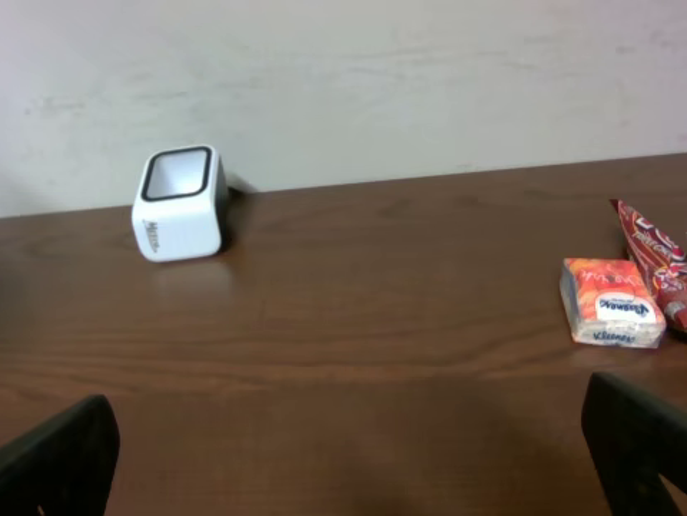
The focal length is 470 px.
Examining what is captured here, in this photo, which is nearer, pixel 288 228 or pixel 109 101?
pixel 288 228

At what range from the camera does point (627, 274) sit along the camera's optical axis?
1.131 feet

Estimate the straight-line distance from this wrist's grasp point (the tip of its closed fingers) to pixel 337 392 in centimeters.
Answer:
23.0

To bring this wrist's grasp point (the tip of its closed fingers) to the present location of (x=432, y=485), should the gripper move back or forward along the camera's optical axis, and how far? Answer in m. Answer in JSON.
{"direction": "forward", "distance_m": 0.159}

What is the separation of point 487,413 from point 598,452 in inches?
8.32

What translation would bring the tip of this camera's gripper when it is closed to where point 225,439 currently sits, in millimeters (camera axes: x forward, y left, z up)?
(200, 74, -81)

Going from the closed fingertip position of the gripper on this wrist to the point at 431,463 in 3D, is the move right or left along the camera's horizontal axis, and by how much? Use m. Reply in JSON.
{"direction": "right", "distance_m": 0.052}

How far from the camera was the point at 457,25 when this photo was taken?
20.27 inches

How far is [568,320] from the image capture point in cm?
34.7

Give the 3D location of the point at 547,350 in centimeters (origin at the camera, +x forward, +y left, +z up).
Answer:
(32.7, -14.3, -6.5)

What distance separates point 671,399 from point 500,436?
0.355 ft

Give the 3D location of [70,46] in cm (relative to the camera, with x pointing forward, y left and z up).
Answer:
(54.3, 32.6, 25.2)

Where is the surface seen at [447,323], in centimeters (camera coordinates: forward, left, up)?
(36.4, -8.1, -5.1)

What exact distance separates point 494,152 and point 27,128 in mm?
607

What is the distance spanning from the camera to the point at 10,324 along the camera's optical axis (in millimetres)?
432

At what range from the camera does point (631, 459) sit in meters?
0.08

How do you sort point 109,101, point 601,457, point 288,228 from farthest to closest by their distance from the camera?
1. point 109,101
2. point 288,228
3. point 601,457

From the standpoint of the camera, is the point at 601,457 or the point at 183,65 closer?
the point at 601,457

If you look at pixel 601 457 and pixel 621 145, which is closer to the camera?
pixel 601 457

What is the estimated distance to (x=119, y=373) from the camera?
357 mm

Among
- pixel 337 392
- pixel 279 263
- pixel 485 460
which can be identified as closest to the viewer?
pixel 485 460

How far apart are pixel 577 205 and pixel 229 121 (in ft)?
1.38

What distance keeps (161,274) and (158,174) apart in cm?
11.7

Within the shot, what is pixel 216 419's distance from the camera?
0.31 metres

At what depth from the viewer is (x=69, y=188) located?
642 mm

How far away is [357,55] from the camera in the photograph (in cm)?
53.6

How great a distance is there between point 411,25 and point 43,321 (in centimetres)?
48.8
